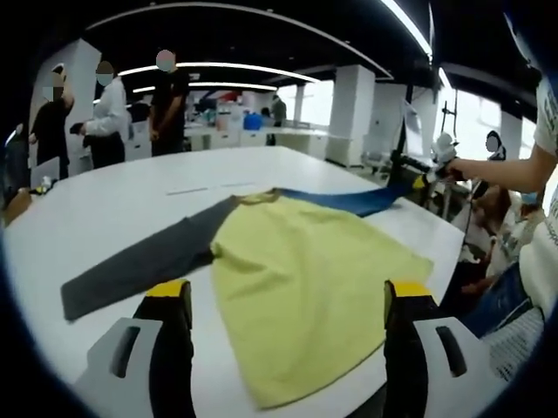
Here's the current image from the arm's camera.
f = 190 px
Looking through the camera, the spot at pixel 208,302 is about 191 mm away.
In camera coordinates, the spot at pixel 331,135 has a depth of 3397 mm.
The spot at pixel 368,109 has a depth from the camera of 3780 mm.
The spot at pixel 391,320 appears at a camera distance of 69 mm.
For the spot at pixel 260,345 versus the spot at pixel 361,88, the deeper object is the spot at pixel 361,88.
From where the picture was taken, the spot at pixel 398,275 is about 251 mm away.
